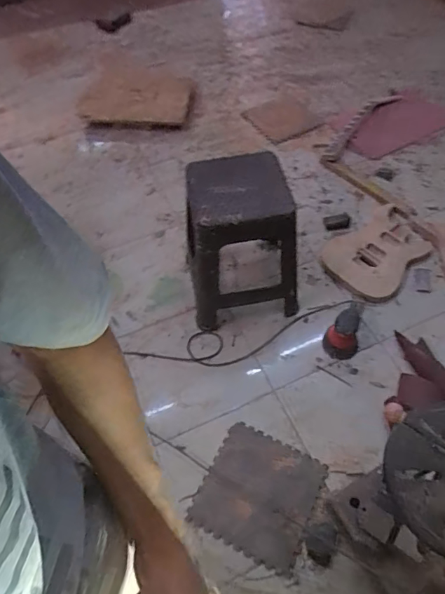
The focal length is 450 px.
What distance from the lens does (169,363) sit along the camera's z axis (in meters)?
1.471

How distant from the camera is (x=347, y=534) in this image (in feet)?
3.768

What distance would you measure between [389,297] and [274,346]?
0.459 meters

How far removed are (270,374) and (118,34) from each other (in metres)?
2.165

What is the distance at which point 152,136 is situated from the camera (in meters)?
2.086

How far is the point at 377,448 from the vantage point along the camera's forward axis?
4.211 feet

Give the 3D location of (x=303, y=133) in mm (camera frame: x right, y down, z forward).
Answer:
(381, -761, 2086)

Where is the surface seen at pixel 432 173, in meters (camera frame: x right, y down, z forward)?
(0.891, -0.524, 1.886)

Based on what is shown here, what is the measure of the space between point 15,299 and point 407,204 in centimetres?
179.2

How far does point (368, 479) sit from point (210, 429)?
46.4 centimetres

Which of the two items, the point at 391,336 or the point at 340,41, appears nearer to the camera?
the point at 391,336

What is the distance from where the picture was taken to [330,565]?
3.703 ft

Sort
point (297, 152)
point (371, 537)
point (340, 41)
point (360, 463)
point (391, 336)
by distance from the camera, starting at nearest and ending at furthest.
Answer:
1. point (371, 537)
2. point (360, 463)
3. point (391, 336)
4. point (297, 152)
5. point (340, 41)

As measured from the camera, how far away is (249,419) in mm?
1375

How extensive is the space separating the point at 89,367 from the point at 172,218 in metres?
1.480

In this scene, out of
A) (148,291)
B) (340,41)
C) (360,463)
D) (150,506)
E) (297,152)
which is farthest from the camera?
(340,41)

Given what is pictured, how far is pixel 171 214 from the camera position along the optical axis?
184.1 cm

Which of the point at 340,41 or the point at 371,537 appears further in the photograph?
the point at 340,41

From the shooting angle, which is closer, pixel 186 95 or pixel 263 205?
pixel 263 205

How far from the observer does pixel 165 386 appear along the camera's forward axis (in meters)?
1.430

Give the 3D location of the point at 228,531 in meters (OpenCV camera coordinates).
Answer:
(0.016, 0.618, 1.202)

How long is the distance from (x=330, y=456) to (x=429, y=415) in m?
0.451

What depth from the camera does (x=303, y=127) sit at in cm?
211.7
